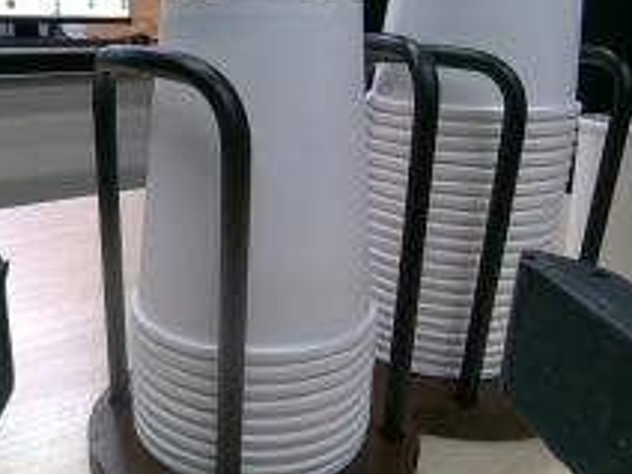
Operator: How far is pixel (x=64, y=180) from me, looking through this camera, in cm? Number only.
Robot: 159.7
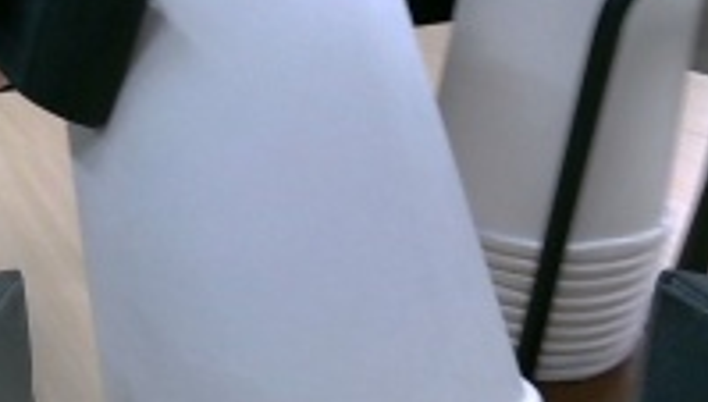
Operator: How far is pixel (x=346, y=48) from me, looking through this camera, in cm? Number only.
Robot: 9.7
